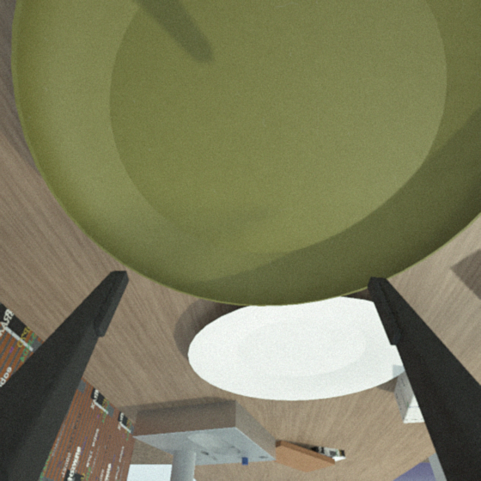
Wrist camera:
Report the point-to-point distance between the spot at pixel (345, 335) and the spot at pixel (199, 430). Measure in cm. 26.6 centimeters
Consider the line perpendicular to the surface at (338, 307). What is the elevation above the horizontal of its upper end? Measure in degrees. 81°
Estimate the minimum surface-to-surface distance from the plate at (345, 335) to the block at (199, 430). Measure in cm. 6.1 centimeters
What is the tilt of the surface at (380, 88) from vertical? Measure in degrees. 90°
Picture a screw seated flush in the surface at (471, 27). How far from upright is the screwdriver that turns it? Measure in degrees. 30°
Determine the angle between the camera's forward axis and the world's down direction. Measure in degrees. 45°
